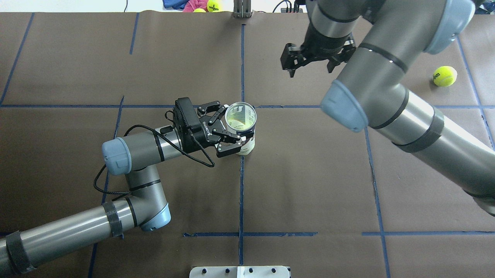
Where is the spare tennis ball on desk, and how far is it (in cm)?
(212, 5), 112.2 cm
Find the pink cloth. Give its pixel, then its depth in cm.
(191, 5), 115.7 cm
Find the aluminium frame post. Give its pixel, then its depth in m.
(242, 8), 0.990 m
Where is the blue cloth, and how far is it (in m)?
(178, 4), 1.171 m
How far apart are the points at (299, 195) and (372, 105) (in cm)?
47.6
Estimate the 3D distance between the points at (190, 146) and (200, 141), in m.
0.023
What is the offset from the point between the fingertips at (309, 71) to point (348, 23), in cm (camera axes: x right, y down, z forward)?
1.4, -2.3, -21.0
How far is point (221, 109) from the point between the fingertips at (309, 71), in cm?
23.3
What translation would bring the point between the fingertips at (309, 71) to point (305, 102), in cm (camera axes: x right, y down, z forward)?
4.4, 4.0, 26.3
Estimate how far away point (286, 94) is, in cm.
91.4
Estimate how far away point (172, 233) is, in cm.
75.5
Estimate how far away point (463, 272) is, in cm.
73.0
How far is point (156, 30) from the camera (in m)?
1.005
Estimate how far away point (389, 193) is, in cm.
79.7
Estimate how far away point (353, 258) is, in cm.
73.6
